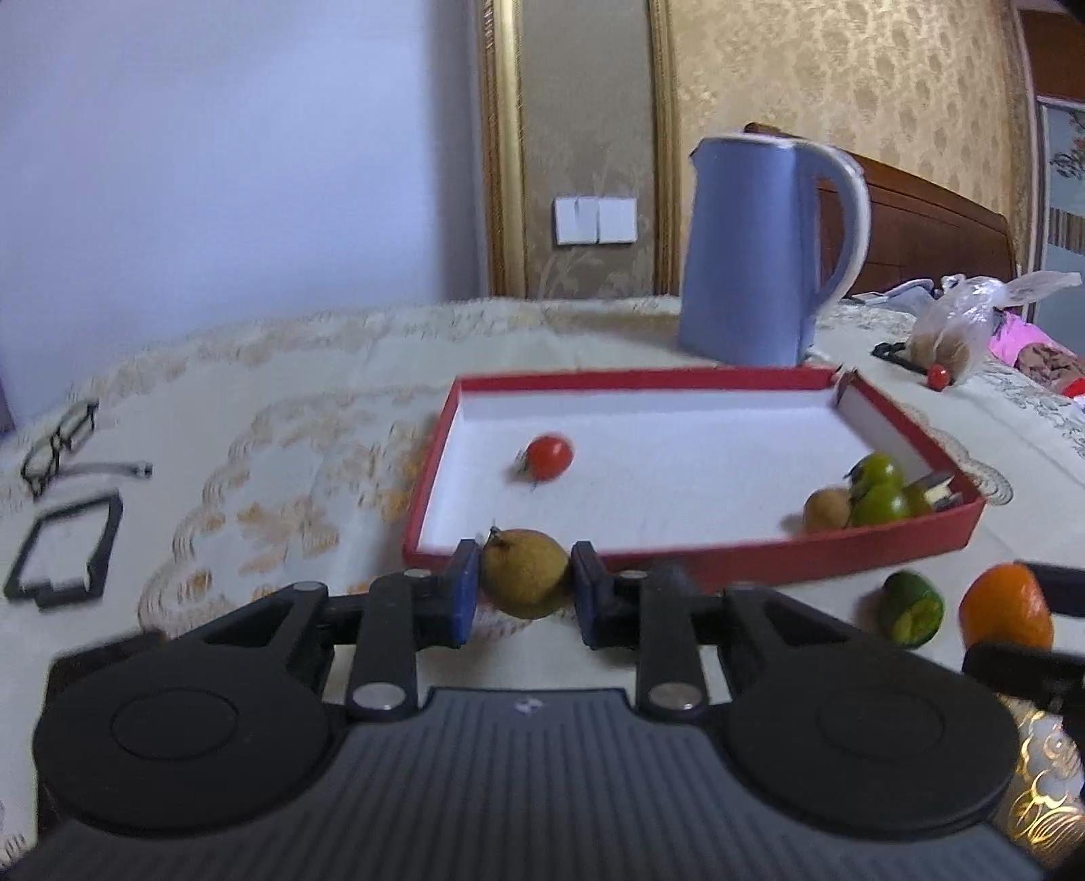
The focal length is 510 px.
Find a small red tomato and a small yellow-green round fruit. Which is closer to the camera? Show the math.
Small red tomato: at (548, 457), depth ≈ 28.5 cm
Small yellow-green round fruit: at (525, 579), depth ≈ 13.1 cm
Depths: 13.1 < 28.5
Answer: small yellow-green round fruit
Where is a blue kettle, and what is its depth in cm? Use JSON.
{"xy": [755, 295], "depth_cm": 43.0}
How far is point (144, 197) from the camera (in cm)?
69.3
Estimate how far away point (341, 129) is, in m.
0.78
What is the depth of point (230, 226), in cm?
78.6
